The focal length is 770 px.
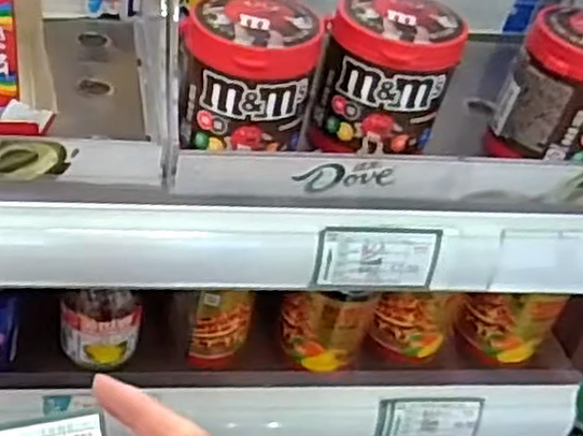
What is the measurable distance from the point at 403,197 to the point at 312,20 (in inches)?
4.02

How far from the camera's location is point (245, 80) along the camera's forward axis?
35.5 centimetres

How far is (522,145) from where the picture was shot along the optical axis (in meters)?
0.44

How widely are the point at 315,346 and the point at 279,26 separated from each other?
206 mm

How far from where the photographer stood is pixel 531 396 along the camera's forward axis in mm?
543

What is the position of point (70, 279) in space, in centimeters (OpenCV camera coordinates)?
(-11.8, 3.3, 39.6)

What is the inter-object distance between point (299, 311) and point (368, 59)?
0.16 metres

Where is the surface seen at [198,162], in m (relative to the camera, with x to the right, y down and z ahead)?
(-0.046, -0.027, 0.371)

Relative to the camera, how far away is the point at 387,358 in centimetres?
52.6

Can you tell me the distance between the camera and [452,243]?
0.41m

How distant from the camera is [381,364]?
0.52 meters

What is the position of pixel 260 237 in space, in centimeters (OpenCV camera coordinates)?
(-1.7, 1.0, 39.3)

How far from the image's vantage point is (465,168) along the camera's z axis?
408 millimetres

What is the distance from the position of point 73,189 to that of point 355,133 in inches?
5.78

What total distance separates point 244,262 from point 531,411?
0.26m

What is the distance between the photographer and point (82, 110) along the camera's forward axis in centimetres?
52.8

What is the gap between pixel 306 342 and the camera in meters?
0.48
